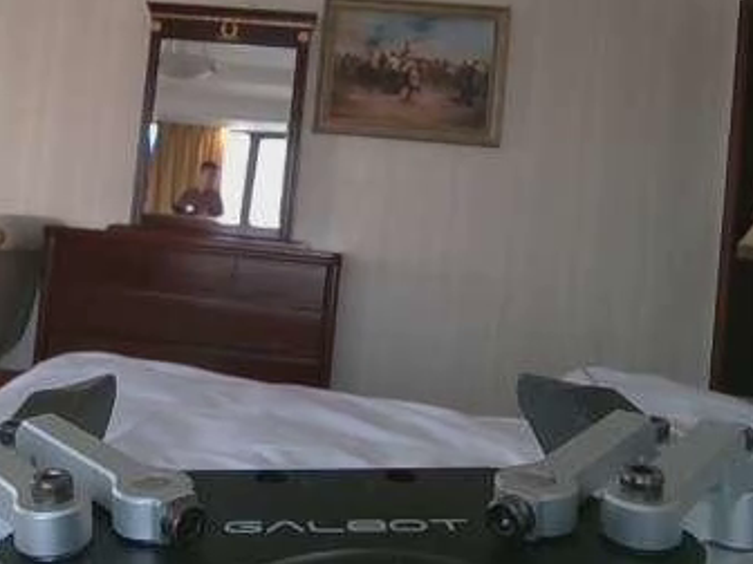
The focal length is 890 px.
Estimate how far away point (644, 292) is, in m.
3.616
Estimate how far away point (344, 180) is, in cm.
376.5
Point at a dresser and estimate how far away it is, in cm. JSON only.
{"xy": [245, 307], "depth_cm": 332.1}
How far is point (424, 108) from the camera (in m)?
3.742
